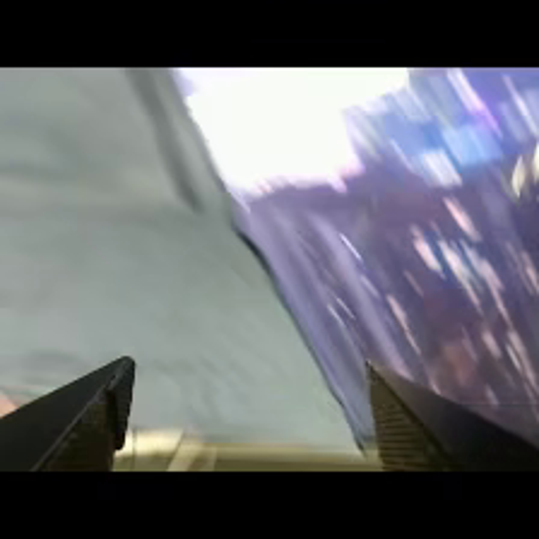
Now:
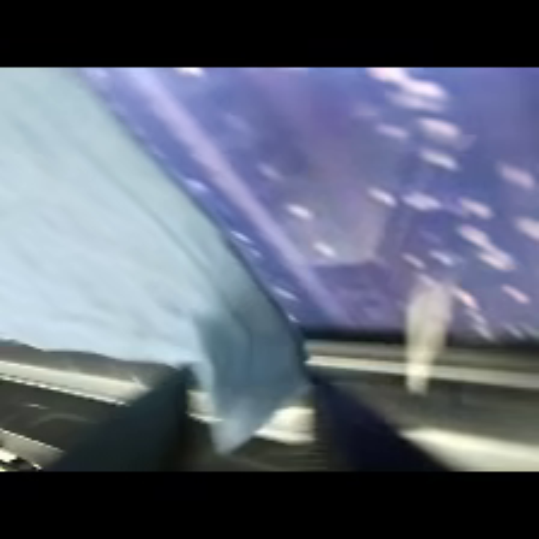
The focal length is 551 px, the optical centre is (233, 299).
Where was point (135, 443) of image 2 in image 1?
on the gripper
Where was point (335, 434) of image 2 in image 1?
on the gripper
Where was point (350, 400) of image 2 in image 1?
on the gripper
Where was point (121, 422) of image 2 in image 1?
on the gripper
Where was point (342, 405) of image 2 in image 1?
on the gripper
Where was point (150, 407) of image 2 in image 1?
on the gripper
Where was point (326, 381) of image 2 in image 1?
on the gripper
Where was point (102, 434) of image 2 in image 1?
on the gripper
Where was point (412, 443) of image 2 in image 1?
on the gripper
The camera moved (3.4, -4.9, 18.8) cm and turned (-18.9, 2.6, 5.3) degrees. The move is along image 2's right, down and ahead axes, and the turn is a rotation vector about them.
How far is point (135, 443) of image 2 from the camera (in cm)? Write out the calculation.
Same point in image 1: it moves with the camera, so can't triangulate
Depth ≈ 11.6 cm
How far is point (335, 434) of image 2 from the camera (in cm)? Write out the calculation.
Same point in image 1: it moves with the camera, so can't triangulate
Depth ≈ 13.4 cm
